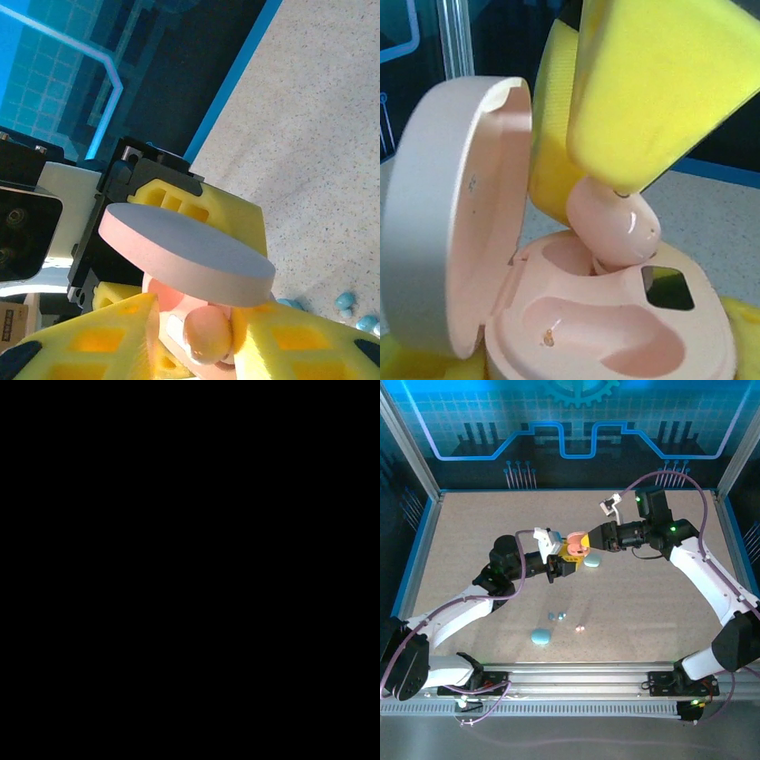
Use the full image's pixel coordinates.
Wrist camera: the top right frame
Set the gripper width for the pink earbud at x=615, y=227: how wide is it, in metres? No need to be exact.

0.02 metres

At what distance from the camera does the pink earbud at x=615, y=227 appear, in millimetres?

82 millimetres

